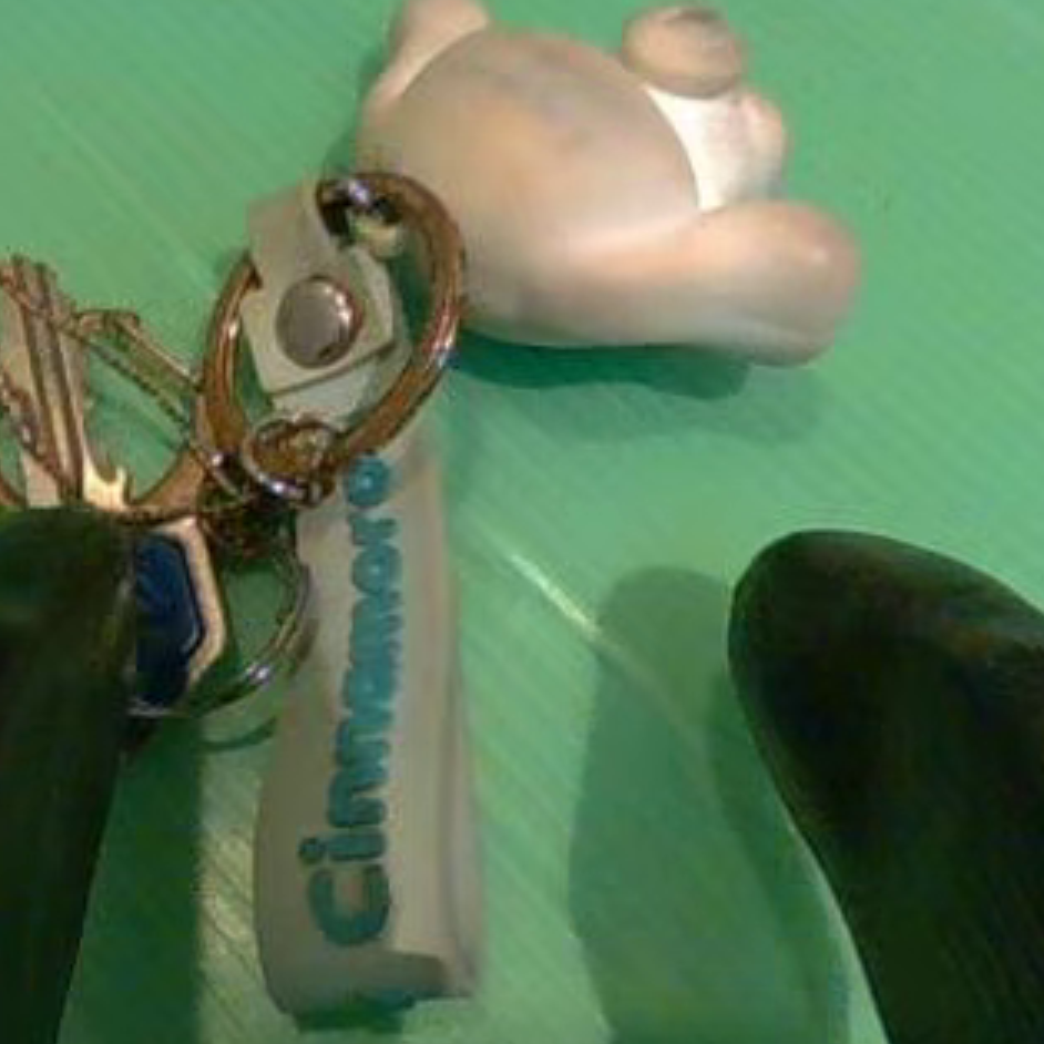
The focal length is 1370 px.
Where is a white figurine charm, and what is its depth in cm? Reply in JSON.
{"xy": [600, 197], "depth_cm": 11.7}
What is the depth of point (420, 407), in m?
0.116
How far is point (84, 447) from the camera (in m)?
0.124
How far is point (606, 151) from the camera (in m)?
0.118
